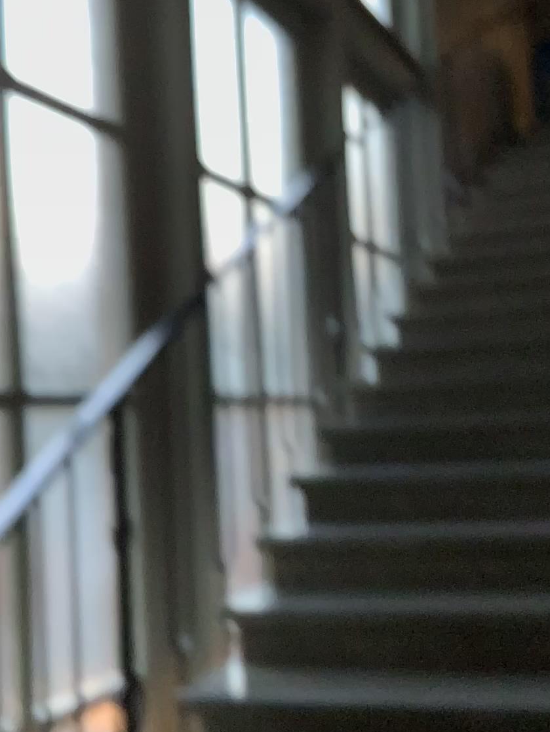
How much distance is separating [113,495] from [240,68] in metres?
2.00

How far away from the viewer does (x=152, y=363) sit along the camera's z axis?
3017 millimetres

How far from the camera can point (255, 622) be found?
3.04m

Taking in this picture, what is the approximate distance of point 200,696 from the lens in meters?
2.76

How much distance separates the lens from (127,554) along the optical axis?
3.45 meters

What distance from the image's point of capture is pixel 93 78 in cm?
365

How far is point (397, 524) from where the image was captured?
10.8 feet

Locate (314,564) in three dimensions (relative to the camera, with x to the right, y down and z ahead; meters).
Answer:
(0.12, 0.60, 3.26)

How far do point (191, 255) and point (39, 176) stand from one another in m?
0.61

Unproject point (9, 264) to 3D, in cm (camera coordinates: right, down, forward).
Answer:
(-71, -27, 289)

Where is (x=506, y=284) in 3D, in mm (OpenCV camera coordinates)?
(1040, -367, 4791)

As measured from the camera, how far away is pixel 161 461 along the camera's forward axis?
11.4ft

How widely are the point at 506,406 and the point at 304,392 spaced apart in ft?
2.48

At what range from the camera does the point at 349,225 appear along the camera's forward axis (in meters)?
4.80

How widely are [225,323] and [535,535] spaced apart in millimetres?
1717

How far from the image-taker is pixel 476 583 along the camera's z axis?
9.92 ft
